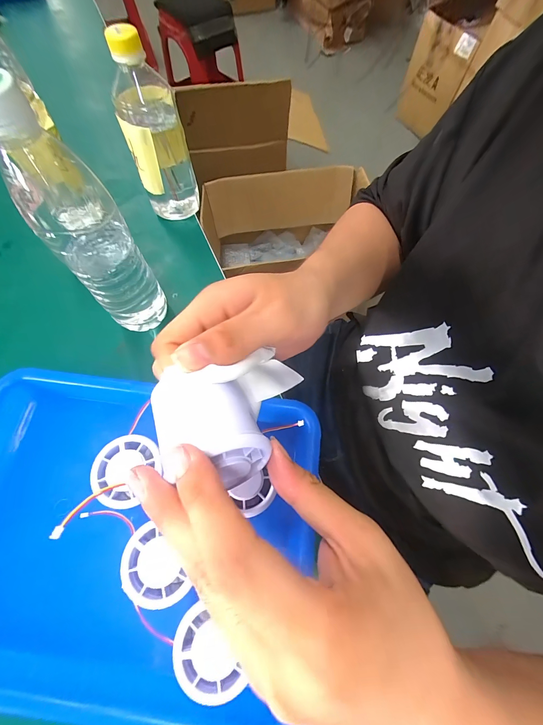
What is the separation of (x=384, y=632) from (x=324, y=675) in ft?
0.09

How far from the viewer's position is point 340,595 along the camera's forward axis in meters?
0.11

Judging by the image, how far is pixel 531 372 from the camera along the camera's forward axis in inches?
7.71

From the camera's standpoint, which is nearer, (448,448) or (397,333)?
(448,448)

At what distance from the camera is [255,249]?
3.745 feet

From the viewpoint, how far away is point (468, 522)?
244 mm

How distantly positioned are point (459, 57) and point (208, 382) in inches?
78.40

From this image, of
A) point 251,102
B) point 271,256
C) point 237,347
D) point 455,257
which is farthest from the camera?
point 271,256

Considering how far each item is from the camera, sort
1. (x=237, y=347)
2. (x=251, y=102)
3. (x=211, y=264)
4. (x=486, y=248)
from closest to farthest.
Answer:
(x=237, y=347) → (x=486, y=248) → (x=211, y=264) → (x=251, y=102)

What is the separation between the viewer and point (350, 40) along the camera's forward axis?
74.69 inches

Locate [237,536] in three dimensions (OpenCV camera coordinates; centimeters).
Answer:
(-1.2, 6.1, 10.1)

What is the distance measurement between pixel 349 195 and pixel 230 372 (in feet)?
3.50

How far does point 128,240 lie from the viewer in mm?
271

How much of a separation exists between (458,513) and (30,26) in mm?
1138

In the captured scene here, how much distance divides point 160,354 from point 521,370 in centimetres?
24.3

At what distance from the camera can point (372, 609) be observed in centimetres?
11.0

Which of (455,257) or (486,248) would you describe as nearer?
(486,248)

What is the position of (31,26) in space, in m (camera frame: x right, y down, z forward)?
(-0.508, -0.712, 0.609)

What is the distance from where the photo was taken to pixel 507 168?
196 millimetres

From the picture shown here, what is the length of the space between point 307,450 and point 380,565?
0.15 m

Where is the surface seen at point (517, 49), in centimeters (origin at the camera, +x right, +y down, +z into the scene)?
(16.5, -21.0, 19.3)

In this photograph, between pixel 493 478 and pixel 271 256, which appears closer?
pixel 493 478

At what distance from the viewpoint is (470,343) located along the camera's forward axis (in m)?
0.24
